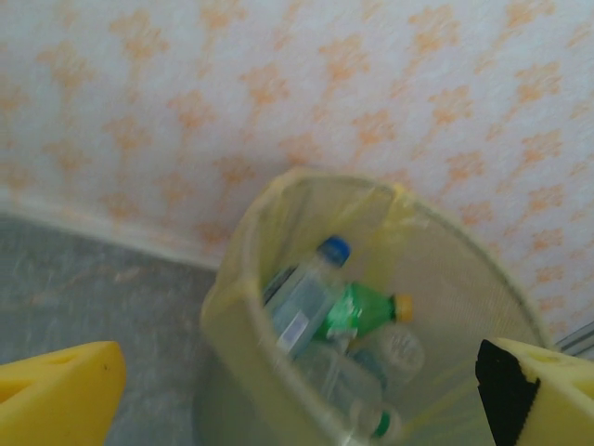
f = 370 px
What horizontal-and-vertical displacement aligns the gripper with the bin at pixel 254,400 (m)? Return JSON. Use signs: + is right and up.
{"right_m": -0.025, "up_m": -0.114}

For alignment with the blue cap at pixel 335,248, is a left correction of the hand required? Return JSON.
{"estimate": false}

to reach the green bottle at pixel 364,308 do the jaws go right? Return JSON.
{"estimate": true}

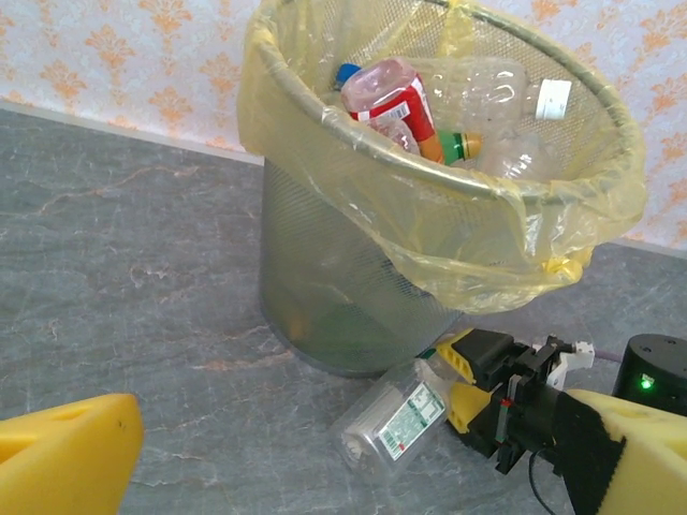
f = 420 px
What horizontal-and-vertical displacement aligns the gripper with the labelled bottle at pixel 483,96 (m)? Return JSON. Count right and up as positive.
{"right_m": 0.119, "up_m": 0.041}

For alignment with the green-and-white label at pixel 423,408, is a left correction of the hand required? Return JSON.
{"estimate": false}

